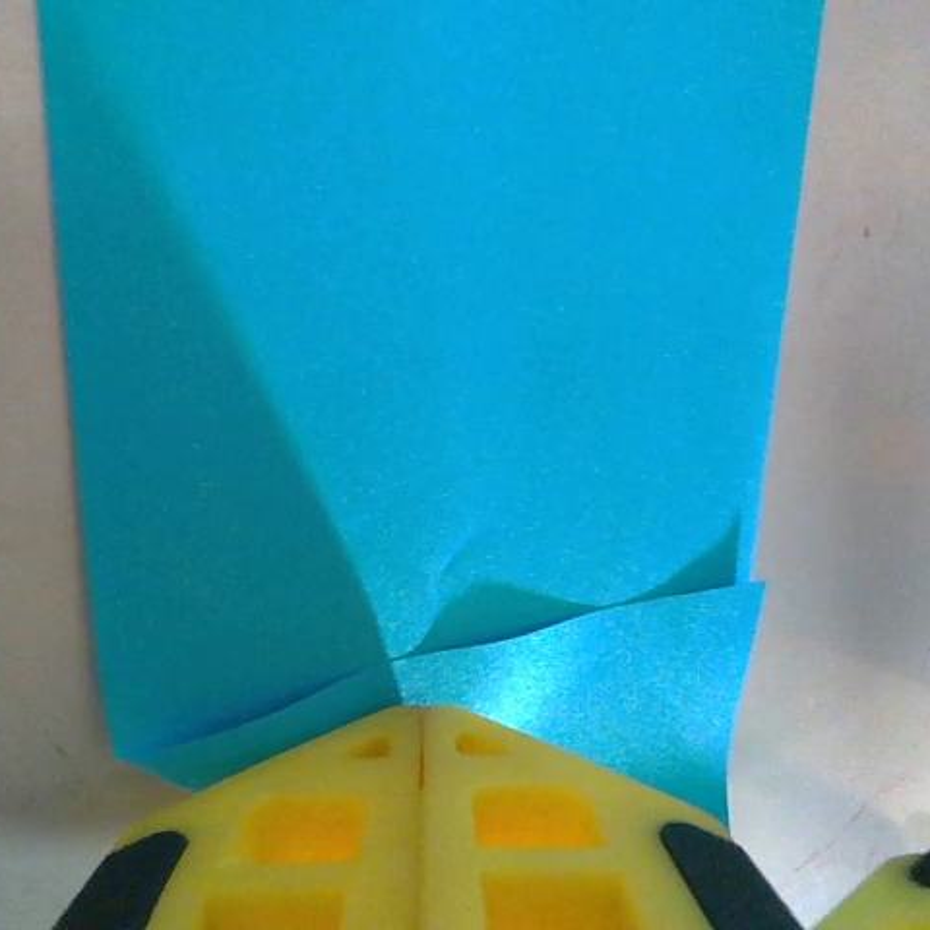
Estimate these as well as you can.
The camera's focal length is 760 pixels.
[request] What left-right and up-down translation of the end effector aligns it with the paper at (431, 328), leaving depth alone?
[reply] 0.1 cm to the right / 4.9 cm up.
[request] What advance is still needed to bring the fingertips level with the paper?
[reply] 1.2 cm.
